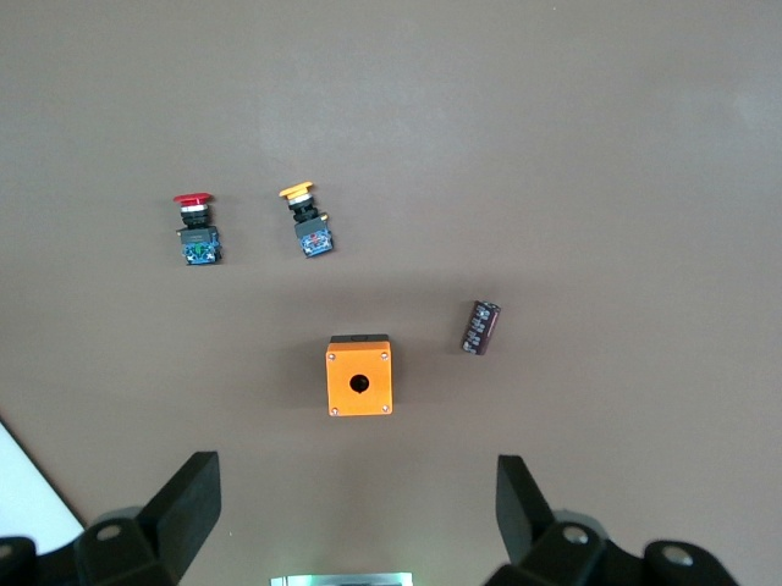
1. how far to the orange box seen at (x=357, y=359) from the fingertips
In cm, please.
around 36.6 centimetres
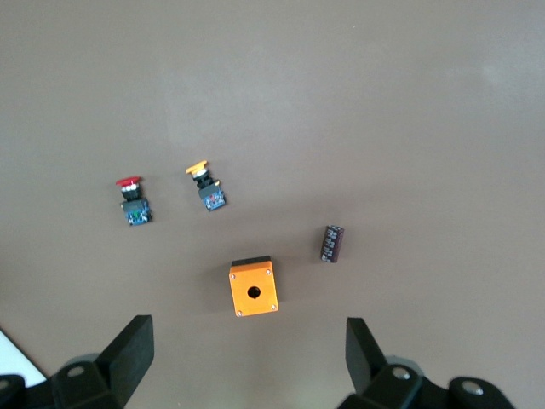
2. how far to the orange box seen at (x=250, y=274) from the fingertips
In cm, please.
around 38.3 centimetres
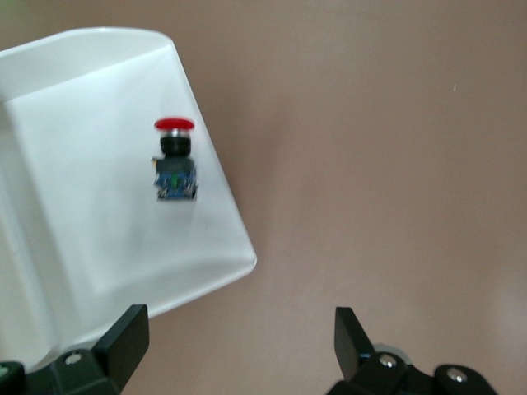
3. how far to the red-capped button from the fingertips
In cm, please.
around 20.9 centimetres
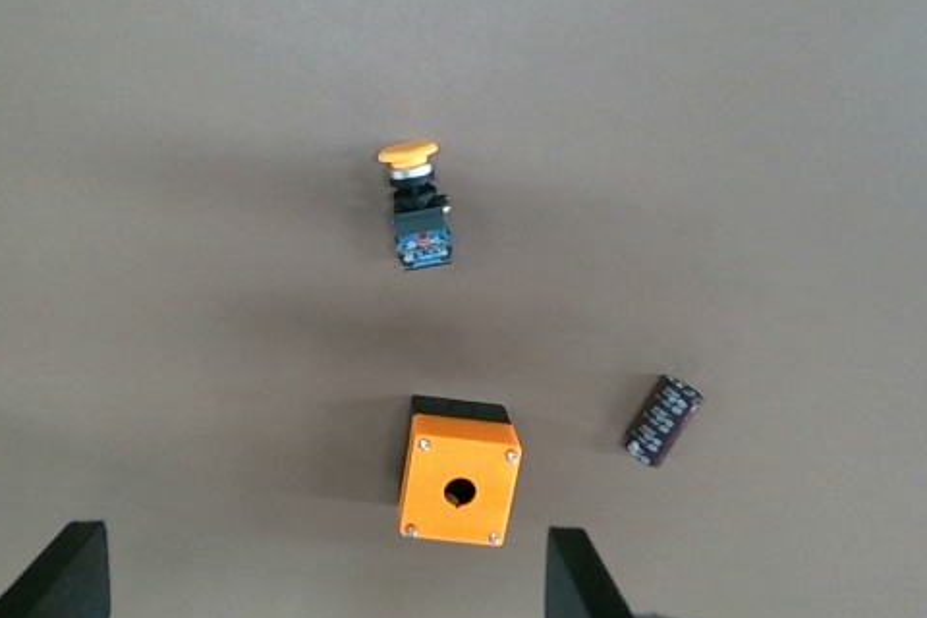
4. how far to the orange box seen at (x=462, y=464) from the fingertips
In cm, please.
around 34.7 centimetres
